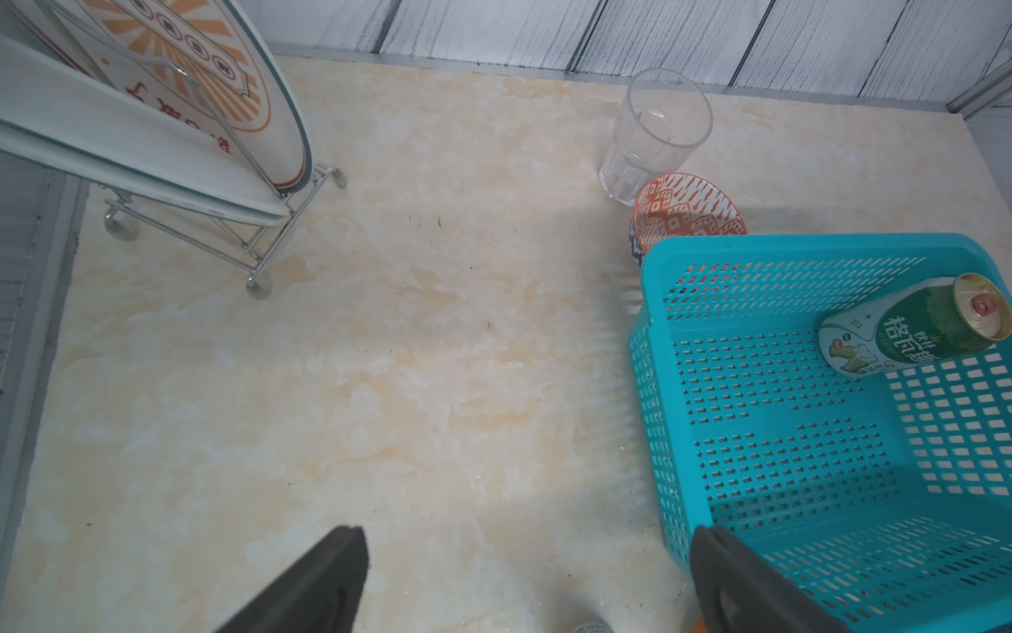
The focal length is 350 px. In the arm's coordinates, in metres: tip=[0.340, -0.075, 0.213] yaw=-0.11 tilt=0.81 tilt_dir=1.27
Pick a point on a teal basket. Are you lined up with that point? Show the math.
Teal basket: at (855, 478)
Going straight down, the gripper lands at: (467, 484)
Gap right in the picture ≈ 0.375 m
Gap up in the picture ≈ 0.000 m
Picture right, in the arm's axes = (cos(yaw), sin(yaw)) = (cos(-0.11), sin(-0.11)) = (0.994, -0.110)
Picture up, in the arm's axes = (-sin(yaw), cos(yaw)) = (0.110, 0.994)
Move = gap right × picture right + gap up × picture up = 0.375 × (0.994, -0.110) + 0.000 × (0.110, 0.994) = (0.373, -0.041) m
New position = tip + move = (0.340, -0.075) + (0.373, -0.041) = (0.713, -0.116) m
Distance to move = √(0.373² + (-0.041)²) = 0.375 m
Lined up (within 0.02 m)? 0.375 ≥ 0.02, so no
